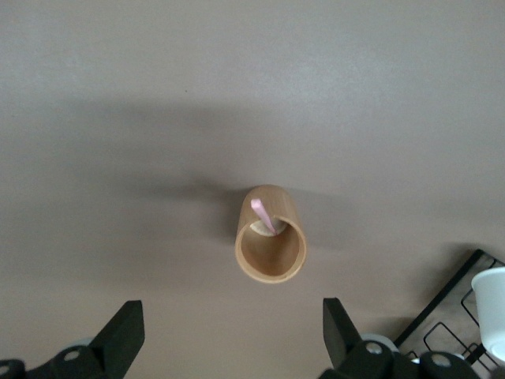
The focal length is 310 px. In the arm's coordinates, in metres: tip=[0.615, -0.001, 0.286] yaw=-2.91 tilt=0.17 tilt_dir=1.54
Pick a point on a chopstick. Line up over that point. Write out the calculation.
Chopstick: at (260, 212)
Where the gripper would land: (253, 176)
Gap right in the image ~ 0.012 m
Gap up in the image ~ -0.010 m
Image right, in the arm's axes = (cos(yaw), sin(yaw)) = (cos(-2.91), sin(-2.91)) = (-0.973, -0.230)
Image up, in the arm's axes = (-sin(yaw), cos(yaw)) = (0.230, -0.973)
Move = gap right * image right + gap up * image up = 0.012 * (-0.973, -0.230) + (-0.010) * (0.230, -0.973) = (-0.014, 0.007) m
Target = tip + move = (0.615, -0.001) + (-0.014, 0.007) = (0.601, 0.006) m
Distance to move = sqrt((-0.014)**2 + 0.007**2) = 0.016 m
Lined up already (within 0.02 m)? 0.016 < 0.02, so yes
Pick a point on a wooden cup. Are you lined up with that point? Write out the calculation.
Wooden cup: at (271, 237)
Where the gripper would land: (253, 176)
Gap right in the image ~ 0.025 m
Gap up in the image ~ -0.085 m
Image right, in the arm's axes = (cos(yaw), sin(yaw)) = (cos(-2.91), sin(-2.91)) = (-0.973, -0.230)
Image up, in the arm's axes = (-sin(yaw), cos(yaw)) = (0.230, -0.973)
Move = gap right * image right + gap up * image up = 0.025 * (-0.973, -0.230) + (-0.085) * (0.230, -0.973) = (-0.044, 0.077) m
Target = tip + move = (0.615, -0.001) + (-0.044, 0.077) = (0.571, 0.076) m
Distance to move = sqrt((-0.044)**2 + 0.077**2) = 0.089 m
Lined up (within 0.02 m)? 0.089 >= 0.02, so no
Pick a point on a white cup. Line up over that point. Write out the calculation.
White cup: at (492, 309)
Where the gripper would land: (253, 176)
Gap right in the image ~ 0.287 m
Gap up in the image ~ -0.137 m
Image right, in the arm's axes = (cos(yaw), sin(yaw)) = (cos(-2.91), sin(-2.91)) = (-0.973, -0.230)
Image up, in the arm's axes = (-sin(yaw), cos(yaw)) = (0.230, -0.973)
Move = gap right * image right + gap up * image up = 0.287 * (-0.973, -0.230) + (-0.137) * (0.230, -0.973) = (-0.311, 0.067) m
Target = tip + move = (0.615, -0.001) + (-0.311, 0.067) = (0.304, 0.066) m
Distance to move = sqrt((-0.311)**2 + 0.067**2) = 0.318 m
Lined up already (within 0.02 m)? 0.318 >= 0.02, so no
